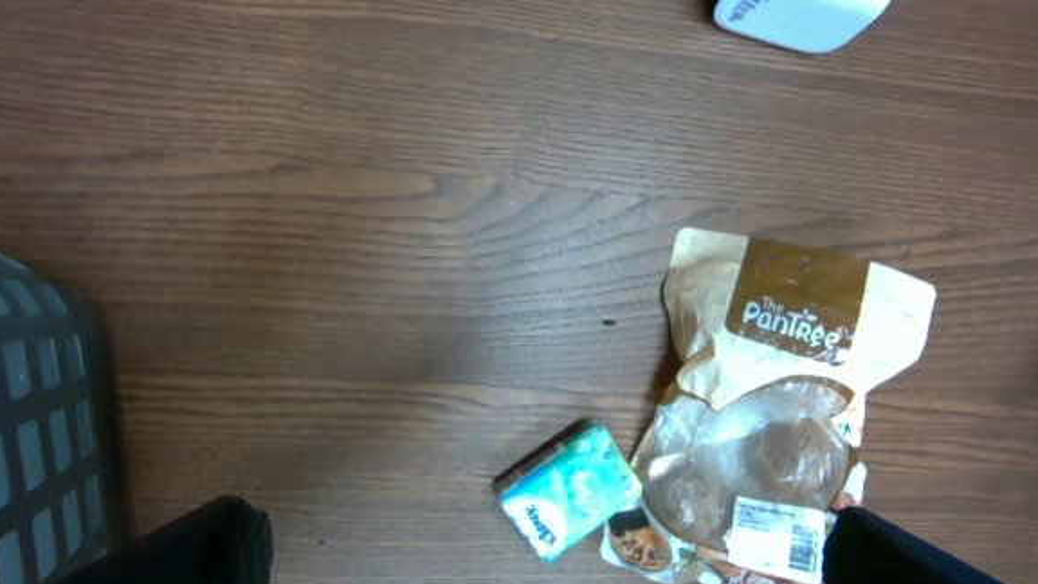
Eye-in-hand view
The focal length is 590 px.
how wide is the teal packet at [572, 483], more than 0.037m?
yes

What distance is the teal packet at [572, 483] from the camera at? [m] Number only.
0.342

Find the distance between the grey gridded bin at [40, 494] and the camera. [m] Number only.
0.231

